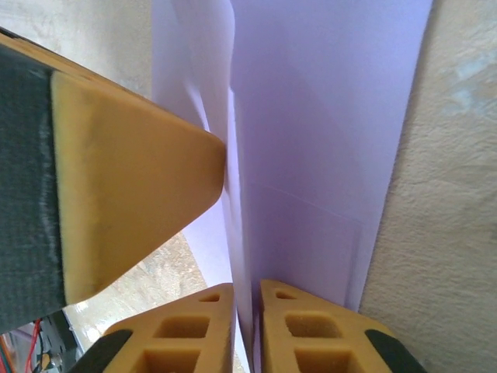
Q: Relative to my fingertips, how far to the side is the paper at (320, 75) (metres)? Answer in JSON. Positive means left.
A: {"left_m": -0.016}
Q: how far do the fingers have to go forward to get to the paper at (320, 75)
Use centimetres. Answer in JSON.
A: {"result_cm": 0.6}
